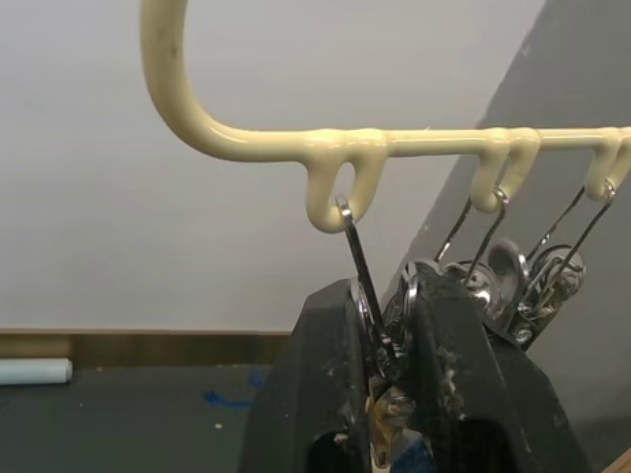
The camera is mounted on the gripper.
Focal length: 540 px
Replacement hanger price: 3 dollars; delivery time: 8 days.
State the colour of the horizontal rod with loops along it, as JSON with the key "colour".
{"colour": "cream"}

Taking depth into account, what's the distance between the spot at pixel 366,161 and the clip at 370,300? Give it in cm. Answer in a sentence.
In the real scene, the spot at pixel 366,161 and the clip at 370,300 are separated by 2.5 cm, point to point.

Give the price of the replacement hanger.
3 dollars

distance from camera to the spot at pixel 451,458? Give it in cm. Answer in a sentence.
The spot at pixel 451,458 sits 6.3 cm from the camera.

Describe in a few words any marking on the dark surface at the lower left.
A blue smudge or scribble

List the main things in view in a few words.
Looped rod, metal clips, dark gripper jaws, white cylinder

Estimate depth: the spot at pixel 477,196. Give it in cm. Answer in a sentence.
The spot at pixel 477,196 appears at a camera distance of 12.2 cm.

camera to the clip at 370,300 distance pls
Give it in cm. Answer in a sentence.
Relative to the camera, the clip at 370,300 sits at a depth of 9.9 cm.

